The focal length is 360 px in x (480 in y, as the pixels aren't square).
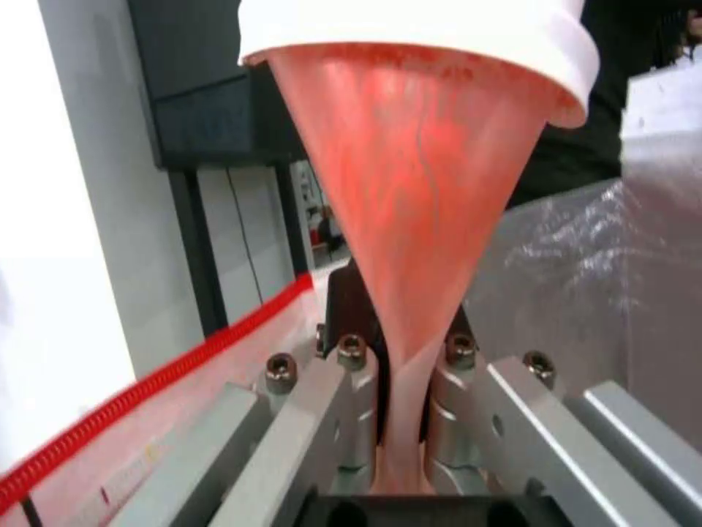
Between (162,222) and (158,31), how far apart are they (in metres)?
0.34

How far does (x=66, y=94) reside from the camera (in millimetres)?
619

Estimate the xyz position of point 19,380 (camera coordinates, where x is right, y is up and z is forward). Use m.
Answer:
(-0.713, -0.185, 0.758)

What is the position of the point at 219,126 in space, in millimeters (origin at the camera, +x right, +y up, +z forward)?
(-245, 191, 657)

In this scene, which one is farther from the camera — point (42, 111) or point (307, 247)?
point (307, 247)

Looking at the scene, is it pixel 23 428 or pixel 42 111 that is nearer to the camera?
pixel 42 111

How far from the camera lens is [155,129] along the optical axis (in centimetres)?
54.0

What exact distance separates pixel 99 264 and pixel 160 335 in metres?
0.16

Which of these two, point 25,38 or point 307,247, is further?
point 307,247

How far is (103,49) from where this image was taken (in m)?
0.69

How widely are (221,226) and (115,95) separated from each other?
30.6 cm

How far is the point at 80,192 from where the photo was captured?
0.64 m

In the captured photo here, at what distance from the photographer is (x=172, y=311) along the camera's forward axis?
78.4cm

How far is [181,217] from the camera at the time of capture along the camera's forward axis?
28.69 inches

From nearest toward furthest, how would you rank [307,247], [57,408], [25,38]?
[25,38] → [57,408] → [307,247]

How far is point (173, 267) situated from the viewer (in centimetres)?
79.9

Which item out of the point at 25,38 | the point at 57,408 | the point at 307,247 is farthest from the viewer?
the point at 307,247

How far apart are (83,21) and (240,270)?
0.51m

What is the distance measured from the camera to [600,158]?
2.446 feet

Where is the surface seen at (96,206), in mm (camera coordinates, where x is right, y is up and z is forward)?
(-470, 80, 650)

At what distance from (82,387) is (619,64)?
1.17 meters

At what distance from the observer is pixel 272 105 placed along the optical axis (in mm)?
870

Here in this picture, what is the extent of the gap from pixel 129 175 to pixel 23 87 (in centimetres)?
18.7
